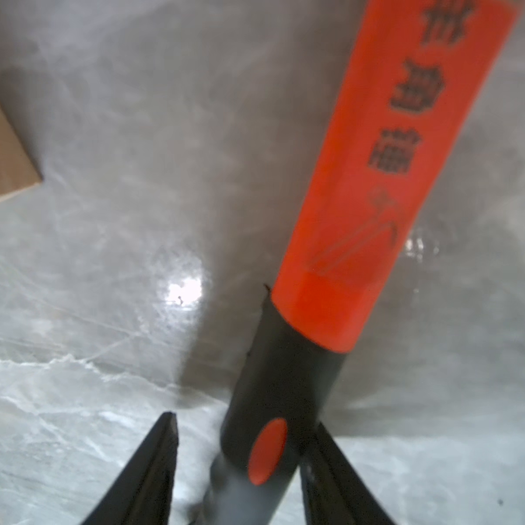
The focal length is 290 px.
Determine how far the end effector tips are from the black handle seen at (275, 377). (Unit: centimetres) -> Roughly 4.0 centimetres
